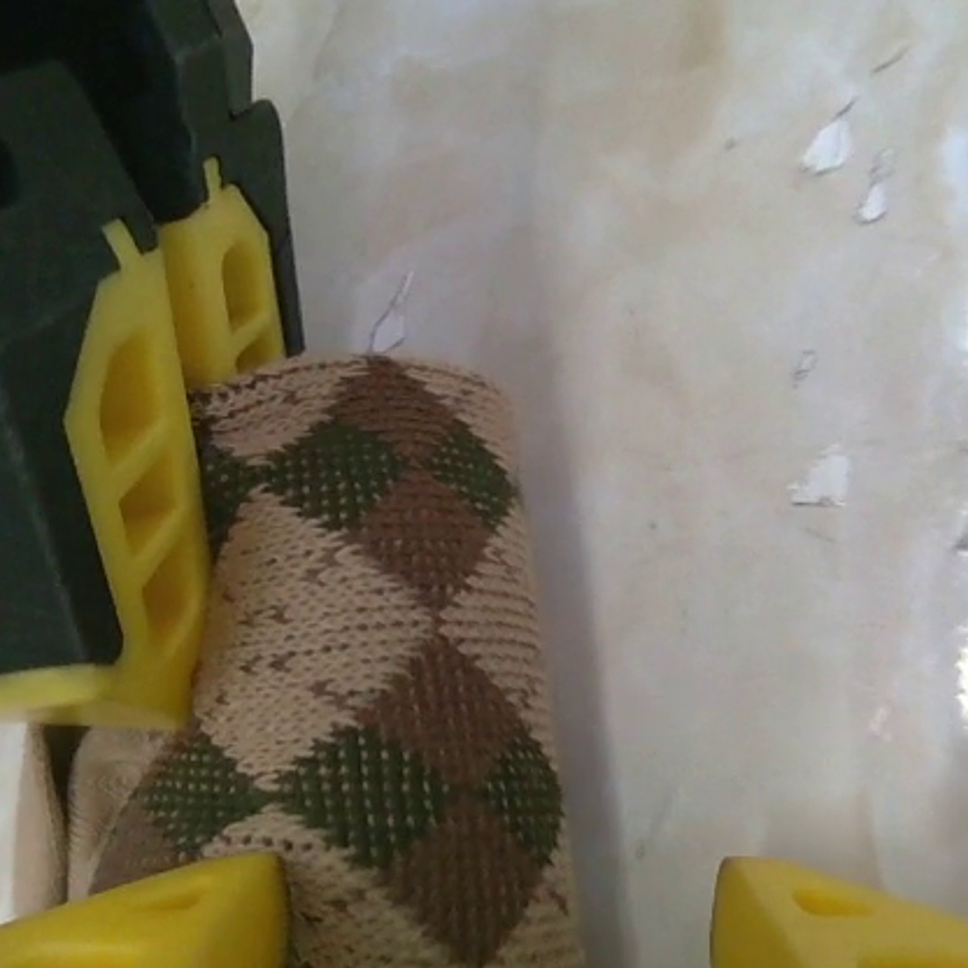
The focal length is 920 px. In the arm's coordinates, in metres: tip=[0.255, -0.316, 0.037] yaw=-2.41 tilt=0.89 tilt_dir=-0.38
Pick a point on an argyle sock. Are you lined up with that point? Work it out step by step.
Argyle sock: pixel (392, 675)
Going straight down, the gripper lands at: (499, 900)
Gap right in the image ≈ -0.008 m
Gap up in the image ≈ 0.022 m
Image right, in the arm's axes = (cos(yaw), sin(yaw)) = (cos(-2.41), sin(-2.41)) = (-0.744, -0.668)
Image up, in the arm's axes = (-sin(yaw), cos(yaw)) = (0.668, -0.744)
Move = gap right · image right + gap up · image up = -0.008 · (-0.744, -0.668) + 0.022 · (0.668, -0.744) = (0.021, -0.011) m
Goal = tip + move = (0.255, -0.316) + (0.021, -0.011) = (0.276, -0.327) m
Length of the move = √(0.021² + (-0.011)²) = 0.024 m
Lined up (within 0.02 m)? 0.024 ≥ 0.02, so no
